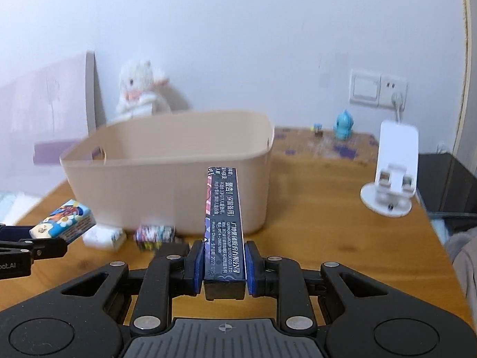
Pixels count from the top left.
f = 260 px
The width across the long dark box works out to 18 mm.
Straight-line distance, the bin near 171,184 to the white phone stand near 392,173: 295 mm.
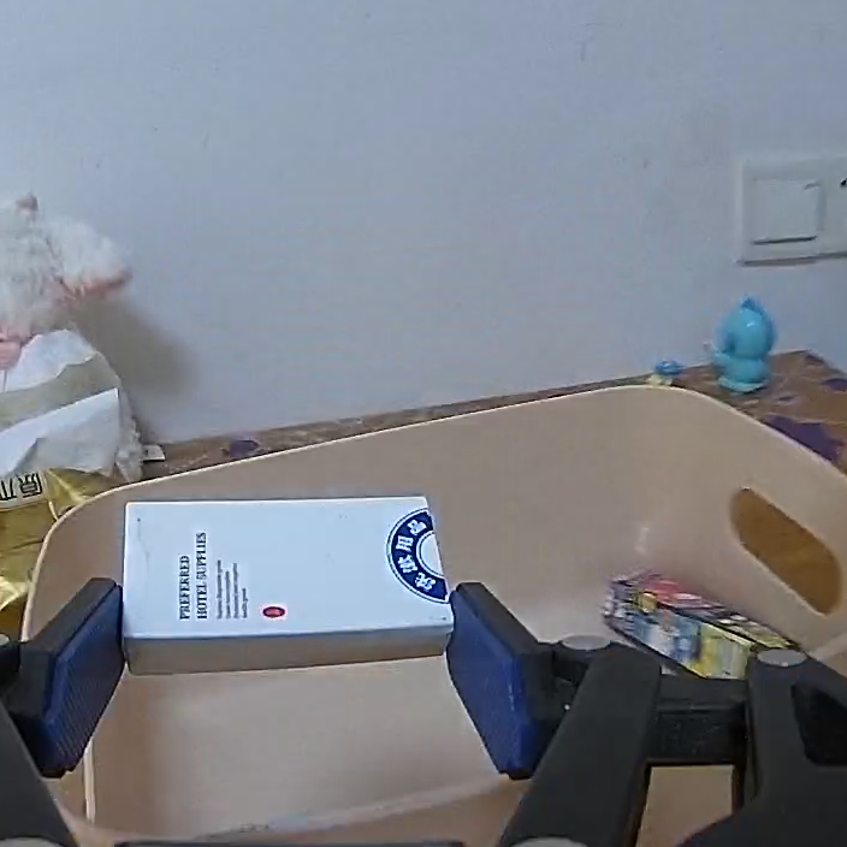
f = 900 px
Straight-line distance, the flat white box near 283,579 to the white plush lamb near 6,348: 426 mm.
